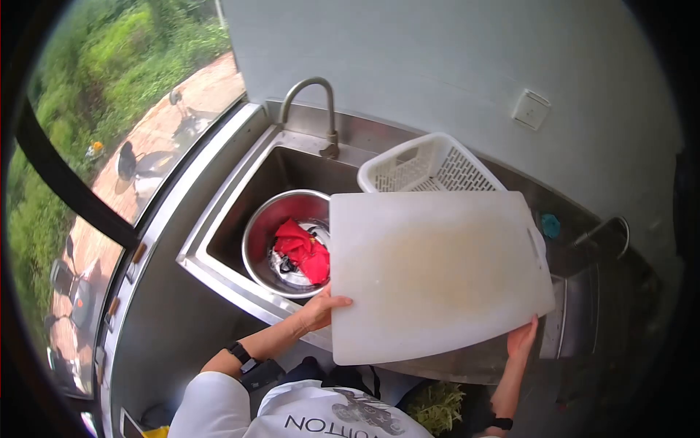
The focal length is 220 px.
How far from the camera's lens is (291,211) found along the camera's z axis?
867mm

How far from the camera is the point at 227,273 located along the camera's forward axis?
57.8cm

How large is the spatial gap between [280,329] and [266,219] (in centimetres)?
52.0

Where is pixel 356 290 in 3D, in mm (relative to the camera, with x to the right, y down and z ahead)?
(15, 155, 394)

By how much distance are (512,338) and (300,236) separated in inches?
32.36

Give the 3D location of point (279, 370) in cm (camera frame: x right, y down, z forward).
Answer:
(-10.9, 26.1, 27.3)

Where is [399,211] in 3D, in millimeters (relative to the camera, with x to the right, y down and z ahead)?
(111, 12, 481)

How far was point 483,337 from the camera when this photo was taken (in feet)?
1.106

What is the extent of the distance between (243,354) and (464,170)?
75.0cm

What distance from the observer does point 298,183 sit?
3.329ft

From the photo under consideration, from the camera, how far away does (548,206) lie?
2.359 feet

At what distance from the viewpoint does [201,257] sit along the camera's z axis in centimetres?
60.5

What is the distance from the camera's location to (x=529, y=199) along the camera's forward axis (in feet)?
2.185

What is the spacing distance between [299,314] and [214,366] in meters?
0.186

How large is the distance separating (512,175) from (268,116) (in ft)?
3.241

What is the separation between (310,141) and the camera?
0.862 meters

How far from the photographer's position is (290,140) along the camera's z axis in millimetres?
872
